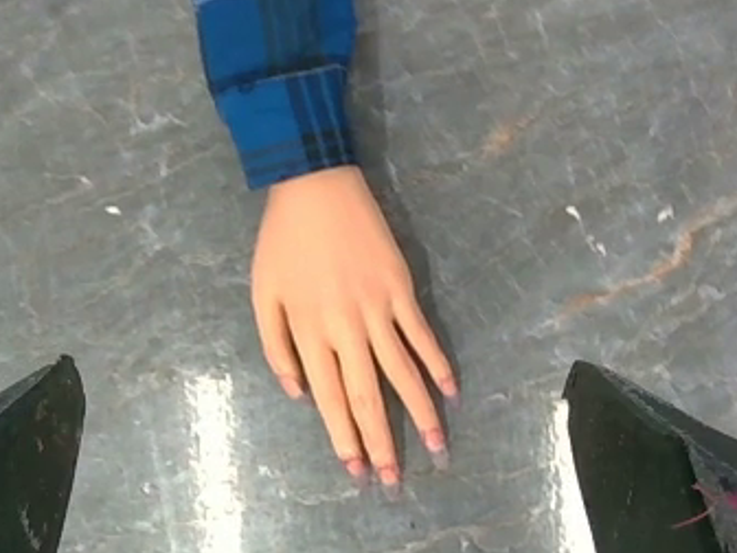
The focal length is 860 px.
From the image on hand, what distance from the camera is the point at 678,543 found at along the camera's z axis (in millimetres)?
103

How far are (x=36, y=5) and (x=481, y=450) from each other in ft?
1.260

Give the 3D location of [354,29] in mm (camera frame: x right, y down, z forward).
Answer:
(-8, -136, 472)

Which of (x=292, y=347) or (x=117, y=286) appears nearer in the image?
(x=292, y=347)

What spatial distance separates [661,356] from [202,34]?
297mm

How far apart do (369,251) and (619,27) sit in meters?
0.187

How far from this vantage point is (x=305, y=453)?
1.585 feet

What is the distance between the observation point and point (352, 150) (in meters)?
0.454

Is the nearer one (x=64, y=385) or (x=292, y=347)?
(x=64, y=385)

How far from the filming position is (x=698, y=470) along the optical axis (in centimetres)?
9.8

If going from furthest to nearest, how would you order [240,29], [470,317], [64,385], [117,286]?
[117,286] > [470,317] > [240,29] > [64,385]

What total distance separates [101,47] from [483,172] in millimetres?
247

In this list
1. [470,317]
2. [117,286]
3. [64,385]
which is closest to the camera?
[64,385]

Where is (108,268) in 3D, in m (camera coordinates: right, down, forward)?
(-0.156, -0.005, 0.509)

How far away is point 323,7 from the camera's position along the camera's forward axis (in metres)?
0.456

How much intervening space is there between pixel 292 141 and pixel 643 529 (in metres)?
0.353

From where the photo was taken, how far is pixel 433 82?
488 millimetres

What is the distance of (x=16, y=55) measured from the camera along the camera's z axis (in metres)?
0.529

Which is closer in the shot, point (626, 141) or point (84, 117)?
point (626, 141)

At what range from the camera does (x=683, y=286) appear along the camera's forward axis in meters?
0.460

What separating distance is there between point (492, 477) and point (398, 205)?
0.158 metres

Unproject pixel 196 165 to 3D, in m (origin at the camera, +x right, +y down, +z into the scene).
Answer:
(-0.102, -0.066, 0.505)

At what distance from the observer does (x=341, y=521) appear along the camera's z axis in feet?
1.567
